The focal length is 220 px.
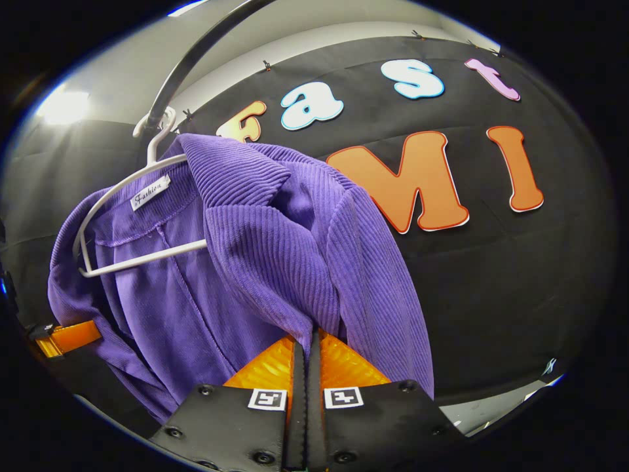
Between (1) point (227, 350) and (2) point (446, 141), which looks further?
(2) point (446, 141)

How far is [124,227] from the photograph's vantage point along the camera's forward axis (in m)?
0.15

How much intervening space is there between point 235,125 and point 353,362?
1.00 metres

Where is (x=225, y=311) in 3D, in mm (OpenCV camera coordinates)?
(-82, 79, 169)

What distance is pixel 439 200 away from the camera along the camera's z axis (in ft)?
1.61

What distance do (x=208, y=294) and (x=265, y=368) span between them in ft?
0.36

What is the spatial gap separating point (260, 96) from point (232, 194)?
0.93m

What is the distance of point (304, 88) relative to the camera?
643mm

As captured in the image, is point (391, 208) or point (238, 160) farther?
point (391, 208)

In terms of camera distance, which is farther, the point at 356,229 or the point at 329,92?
the point at 329,92

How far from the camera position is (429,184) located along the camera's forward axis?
0.50m

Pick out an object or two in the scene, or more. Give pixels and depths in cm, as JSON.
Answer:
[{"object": "jacket", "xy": [249, 261], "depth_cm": 12.3}]

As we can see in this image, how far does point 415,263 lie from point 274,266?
522 mm

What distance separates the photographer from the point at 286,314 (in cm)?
12.2

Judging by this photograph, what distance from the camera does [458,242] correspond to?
48.3 cm

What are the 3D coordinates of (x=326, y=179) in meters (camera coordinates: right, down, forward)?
(0.009, -0.047, 0.148)

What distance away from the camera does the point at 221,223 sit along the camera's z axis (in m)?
0.12

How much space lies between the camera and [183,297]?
17.4 cm
